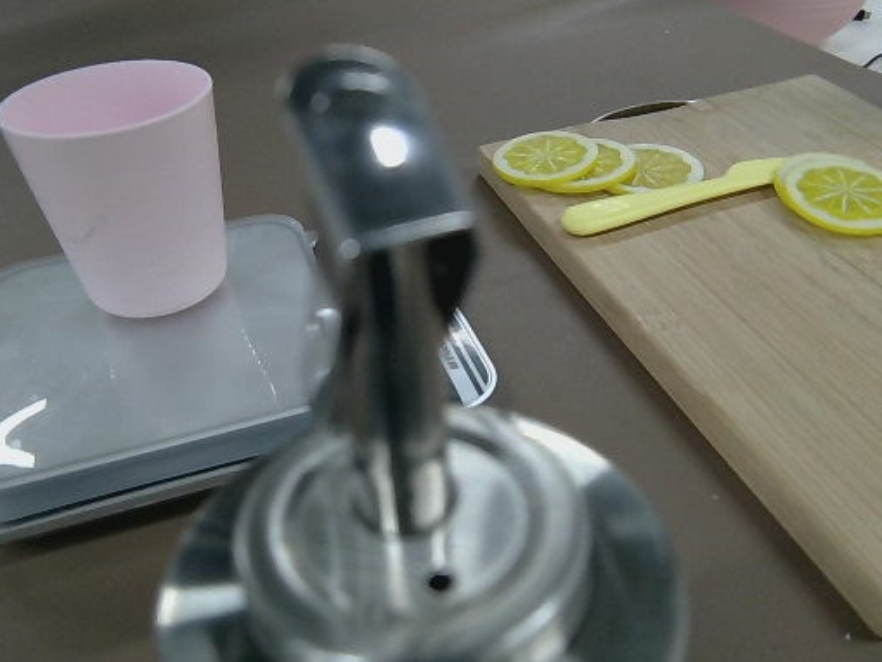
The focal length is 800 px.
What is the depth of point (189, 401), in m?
0.29
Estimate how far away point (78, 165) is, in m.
0.27
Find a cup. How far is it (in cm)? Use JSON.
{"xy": [111, 142], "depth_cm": 26.5}
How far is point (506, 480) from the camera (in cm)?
12.9
